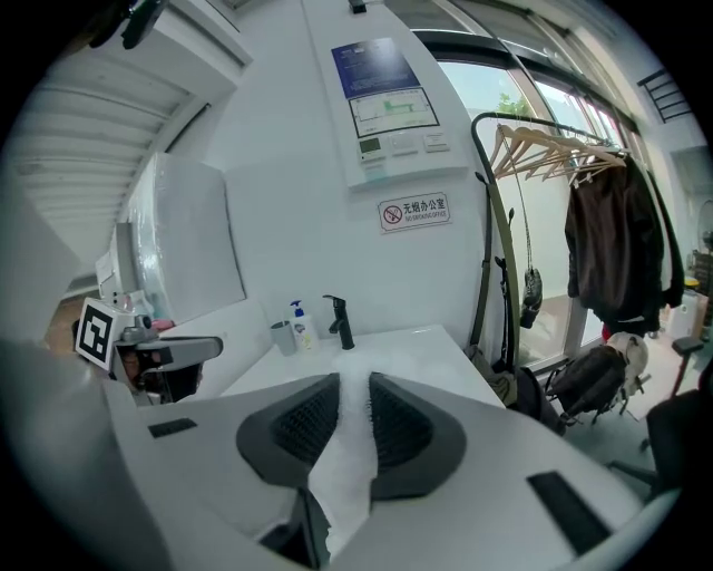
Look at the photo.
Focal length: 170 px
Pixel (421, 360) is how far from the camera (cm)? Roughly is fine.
45 cm
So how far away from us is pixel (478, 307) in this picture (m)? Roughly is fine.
0.54 m
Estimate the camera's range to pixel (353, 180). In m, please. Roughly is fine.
0.53 m
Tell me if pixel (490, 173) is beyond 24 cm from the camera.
yes
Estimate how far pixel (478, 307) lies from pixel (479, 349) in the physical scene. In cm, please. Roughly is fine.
17 cm
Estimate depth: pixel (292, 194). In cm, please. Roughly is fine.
61 cm
